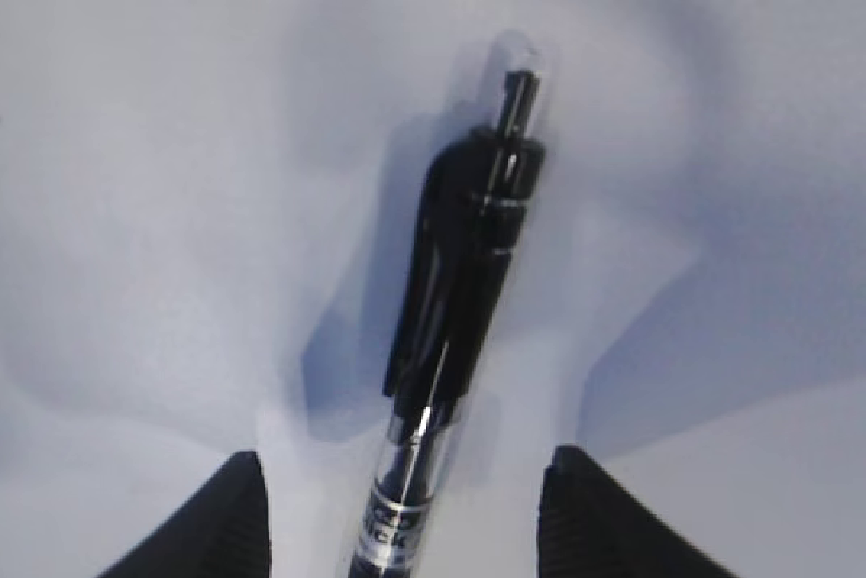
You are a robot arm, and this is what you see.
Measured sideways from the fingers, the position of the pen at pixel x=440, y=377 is 0.7 centimetres right.
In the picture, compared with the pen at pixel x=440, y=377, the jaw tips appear lower.
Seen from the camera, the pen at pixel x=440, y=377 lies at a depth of 11.7 centimetres.
